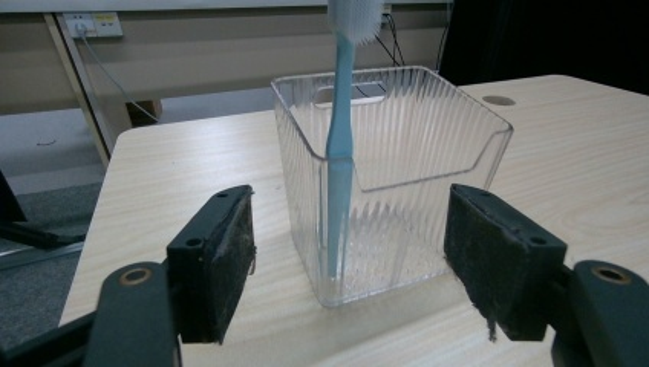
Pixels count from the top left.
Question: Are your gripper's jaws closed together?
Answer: No, they're open.

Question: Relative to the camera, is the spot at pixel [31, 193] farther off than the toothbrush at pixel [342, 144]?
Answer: Yes.

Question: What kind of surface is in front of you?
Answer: A light wood-grain tabletop

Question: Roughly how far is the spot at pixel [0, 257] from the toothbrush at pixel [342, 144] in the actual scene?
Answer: Around 143.2 centimeters.

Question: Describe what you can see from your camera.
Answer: A clear ribbed plastic bin stands on a light wooden table with a blue toothbrush upright inside it. The two dark jaws of my gripper are open on either side of the view. Behind the table are a wall socket with a cable plugged in and a grey floor.

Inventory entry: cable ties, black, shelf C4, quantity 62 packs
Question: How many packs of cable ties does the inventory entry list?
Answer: The entry lists 62 packs of cable ties.

